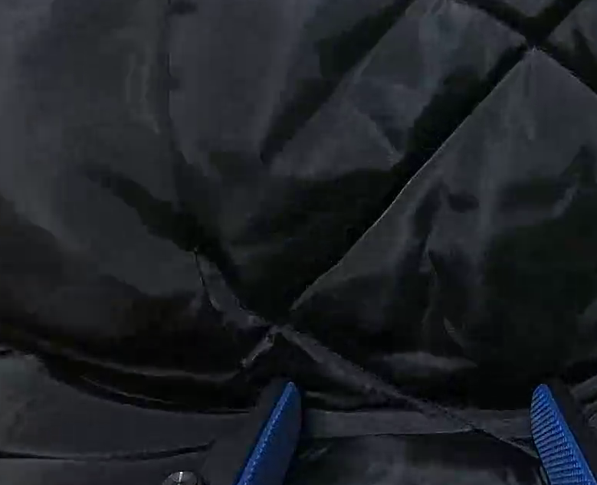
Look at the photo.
Now find how far the point at (537, 268) is from the glossy black diamond-quilted padded jacket at (295, 158). (in m) They're about 0.056 metres apart.
Give me the depth of the point at (437, 157). (in m) It's about 0.092 metres away.
please estimate depth for the point at (62, 358)
(in m) Maybe 0.122 metres.
